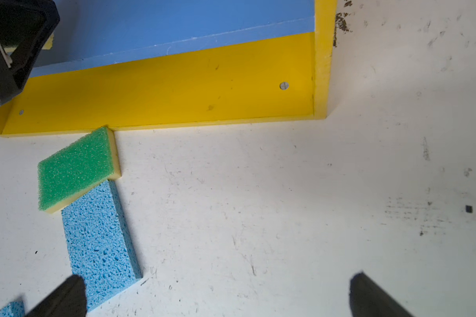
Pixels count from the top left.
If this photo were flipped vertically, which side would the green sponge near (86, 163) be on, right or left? left
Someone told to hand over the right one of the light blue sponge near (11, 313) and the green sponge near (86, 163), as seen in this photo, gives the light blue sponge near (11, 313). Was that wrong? yes
